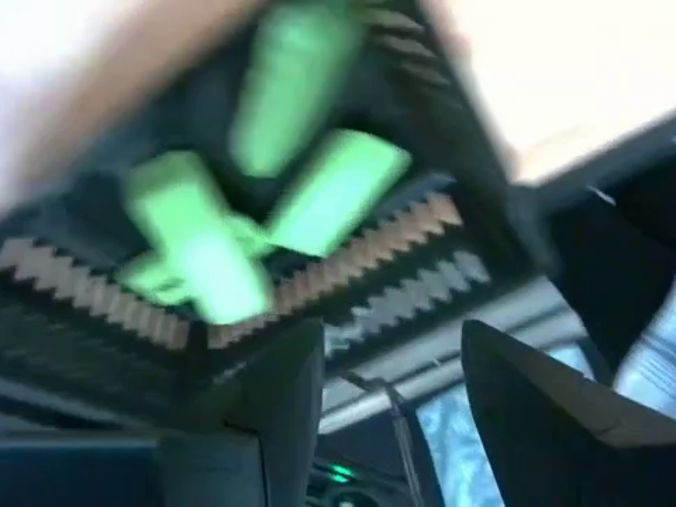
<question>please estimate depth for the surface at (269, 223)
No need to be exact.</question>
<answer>About 17 cm</answer>
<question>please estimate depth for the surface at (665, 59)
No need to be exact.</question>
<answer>About 15 cm</answer>
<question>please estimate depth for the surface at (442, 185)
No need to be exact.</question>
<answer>About 17 cm</answer>
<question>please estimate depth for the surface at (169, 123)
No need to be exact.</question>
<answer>About 14 cm</answer>
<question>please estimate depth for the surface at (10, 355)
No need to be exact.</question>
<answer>About 14 cm</answer>
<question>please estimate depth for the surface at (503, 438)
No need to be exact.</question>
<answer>About 8 cm</answer>
